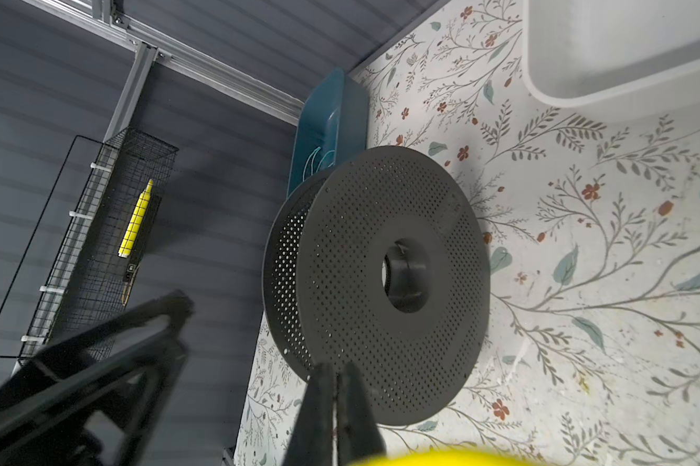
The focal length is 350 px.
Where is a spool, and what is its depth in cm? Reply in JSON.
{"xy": [343, 268], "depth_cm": 25.8}
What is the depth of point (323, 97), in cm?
69.3
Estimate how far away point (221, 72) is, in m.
0.835
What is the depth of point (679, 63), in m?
0.253
